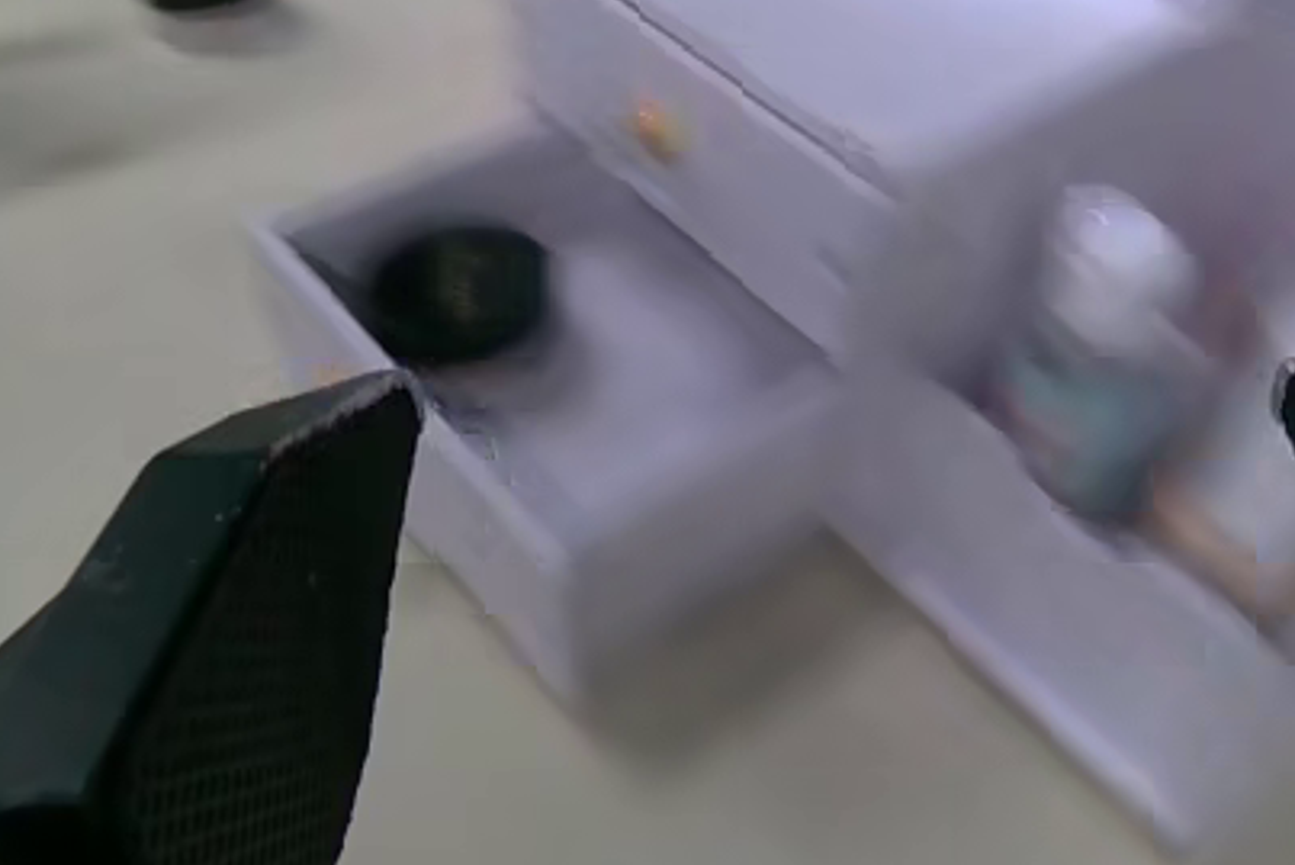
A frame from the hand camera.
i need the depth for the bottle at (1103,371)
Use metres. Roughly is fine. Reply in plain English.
The bottle at (1103,371) lies at roughly 0.27 m from the camera.
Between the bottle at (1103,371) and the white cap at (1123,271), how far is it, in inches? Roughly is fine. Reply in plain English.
The bottle at (1103,371) lies at a distance from the white cap at (1123,271) of about 1 in.
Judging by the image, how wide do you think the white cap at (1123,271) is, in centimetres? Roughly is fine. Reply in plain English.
Edge to edge, the white cap at (1123,271) spans 3 cm.
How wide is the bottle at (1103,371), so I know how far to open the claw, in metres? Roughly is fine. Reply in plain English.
The physical width of the bottle at (1103,371) comes out to 0.04 m.
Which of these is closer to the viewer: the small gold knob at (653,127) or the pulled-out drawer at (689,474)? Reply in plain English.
Of the small gold knob at (653,127) and the pulled-out drawer at (689,474), the shallower in depth is the pulled-out drawer.
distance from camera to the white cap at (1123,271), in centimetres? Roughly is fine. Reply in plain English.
The distance from the camera to the white cap at (1123,271) is 26 cm.
